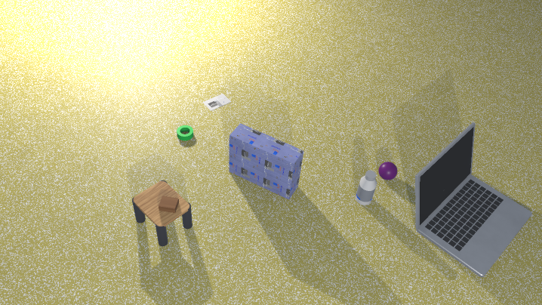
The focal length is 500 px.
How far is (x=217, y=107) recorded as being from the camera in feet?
5.707

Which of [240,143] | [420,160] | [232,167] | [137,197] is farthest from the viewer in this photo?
[420,160]

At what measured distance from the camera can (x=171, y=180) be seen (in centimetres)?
150.1

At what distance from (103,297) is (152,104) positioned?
722 millimetres

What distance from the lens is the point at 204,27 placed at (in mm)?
2083

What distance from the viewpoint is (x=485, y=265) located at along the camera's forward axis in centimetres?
135.2

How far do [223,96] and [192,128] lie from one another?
21.3 centimetres

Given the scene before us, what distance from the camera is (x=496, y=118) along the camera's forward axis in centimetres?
179.6

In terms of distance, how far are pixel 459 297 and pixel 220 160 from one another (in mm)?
777

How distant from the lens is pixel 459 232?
142.2 centimetres

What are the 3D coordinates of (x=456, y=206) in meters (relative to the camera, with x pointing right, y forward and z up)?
(0.545, 1.486, -0.159)

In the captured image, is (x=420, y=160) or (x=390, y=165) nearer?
(x=390, y=165)

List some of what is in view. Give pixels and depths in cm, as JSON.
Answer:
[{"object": "ball", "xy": [388, 170], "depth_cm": 151.8}, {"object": "laptop", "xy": [464, 208], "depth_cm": 148.2}, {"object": "card", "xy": [217, 102], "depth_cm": 175.9}]

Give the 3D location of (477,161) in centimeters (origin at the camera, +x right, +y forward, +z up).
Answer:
(67.0, 163.9, -3.1)

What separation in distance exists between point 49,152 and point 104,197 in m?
0.266

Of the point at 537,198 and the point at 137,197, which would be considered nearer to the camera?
the point at 137,197

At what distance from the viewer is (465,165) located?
152.4 cm

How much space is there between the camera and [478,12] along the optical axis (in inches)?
91.17
